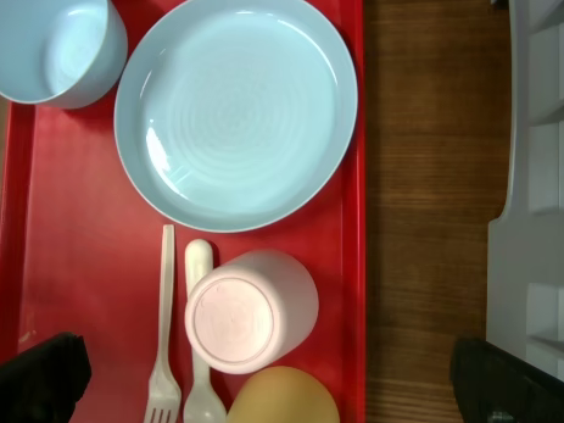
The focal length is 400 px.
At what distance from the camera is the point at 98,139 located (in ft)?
1.081

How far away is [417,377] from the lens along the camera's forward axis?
10.58 inches

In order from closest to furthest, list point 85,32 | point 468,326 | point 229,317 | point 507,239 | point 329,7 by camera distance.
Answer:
point 229,317
point 507,239
point 468,326
point 329,7
point 85,32

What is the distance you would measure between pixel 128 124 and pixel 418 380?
28.3cm

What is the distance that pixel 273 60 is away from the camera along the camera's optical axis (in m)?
0.303

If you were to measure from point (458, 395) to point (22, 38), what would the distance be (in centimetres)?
40.0

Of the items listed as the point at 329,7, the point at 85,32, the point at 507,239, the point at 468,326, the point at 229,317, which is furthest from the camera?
the point at 85,32

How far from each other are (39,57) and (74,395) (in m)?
0.350

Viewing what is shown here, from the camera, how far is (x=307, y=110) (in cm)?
29.4

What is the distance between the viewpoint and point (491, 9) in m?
0.282

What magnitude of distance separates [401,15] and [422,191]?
133mm

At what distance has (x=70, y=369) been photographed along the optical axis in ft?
0.286

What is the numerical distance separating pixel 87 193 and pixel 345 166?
0.215 m

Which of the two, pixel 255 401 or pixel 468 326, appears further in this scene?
pixel 468 326

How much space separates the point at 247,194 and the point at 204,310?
0.364 feet

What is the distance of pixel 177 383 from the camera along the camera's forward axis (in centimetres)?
29.3

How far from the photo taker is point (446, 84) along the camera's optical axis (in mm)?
283

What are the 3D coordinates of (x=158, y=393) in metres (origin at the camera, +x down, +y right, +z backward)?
(0.136, -0.092, -0.293)

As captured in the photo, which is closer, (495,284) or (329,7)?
(495,284)

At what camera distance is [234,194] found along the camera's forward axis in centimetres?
30.0

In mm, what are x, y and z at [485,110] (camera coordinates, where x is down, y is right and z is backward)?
(-70, 141, -276)

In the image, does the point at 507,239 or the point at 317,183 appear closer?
the point at 507,239

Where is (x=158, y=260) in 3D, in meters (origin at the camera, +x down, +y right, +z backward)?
(0.038, -0.097, -0.309)
